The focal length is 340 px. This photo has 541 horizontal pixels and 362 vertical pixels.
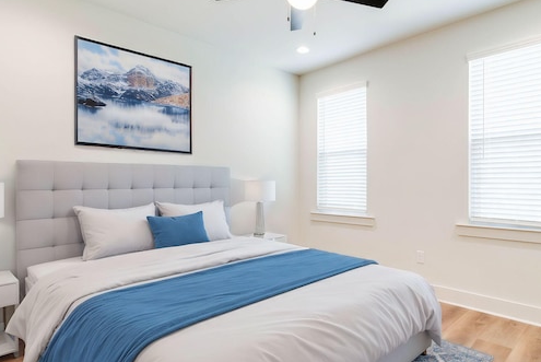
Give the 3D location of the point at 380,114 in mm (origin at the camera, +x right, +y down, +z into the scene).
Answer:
(1279, -766, 3895)

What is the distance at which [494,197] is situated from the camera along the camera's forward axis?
2958 millimetres

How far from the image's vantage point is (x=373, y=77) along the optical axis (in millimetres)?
3979

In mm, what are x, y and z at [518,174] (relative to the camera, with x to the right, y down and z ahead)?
(2161, -58, 2811)

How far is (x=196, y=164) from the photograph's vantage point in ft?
12.7

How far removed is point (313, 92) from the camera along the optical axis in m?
4.72

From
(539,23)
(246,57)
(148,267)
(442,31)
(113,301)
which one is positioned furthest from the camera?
(246,57)

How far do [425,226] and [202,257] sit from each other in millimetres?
2304

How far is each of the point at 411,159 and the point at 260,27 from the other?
6.74ft

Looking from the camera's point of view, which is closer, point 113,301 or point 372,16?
point 113,301

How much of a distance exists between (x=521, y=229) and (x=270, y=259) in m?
2.18

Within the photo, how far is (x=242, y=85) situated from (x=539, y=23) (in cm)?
300

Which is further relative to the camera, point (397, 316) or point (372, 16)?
point (372, 16)

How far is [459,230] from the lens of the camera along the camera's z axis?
10.4 feet

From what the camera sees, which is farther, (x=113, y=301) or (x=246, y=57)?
(x=246, y=57)

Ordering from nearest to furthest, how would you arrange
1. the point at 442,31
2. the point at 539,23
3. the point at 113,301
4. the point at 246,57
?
the point at 113,301, the point at 539,23, the point at 442,31, the point at 246,57

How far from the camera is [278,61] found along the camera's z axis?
440 centimetres

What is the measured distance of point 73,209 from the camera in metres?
2.96

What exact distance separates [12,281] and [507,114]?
13.3 ft

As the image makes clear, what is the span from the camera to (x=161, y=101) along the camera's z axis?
3596 millimetres

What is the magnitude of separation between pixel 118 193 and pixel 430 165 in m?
3.02

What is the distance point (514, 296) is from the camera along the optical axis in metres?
2.80

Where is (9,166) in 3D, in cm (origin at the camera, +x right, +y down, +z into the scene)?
(-197, -10, 282)
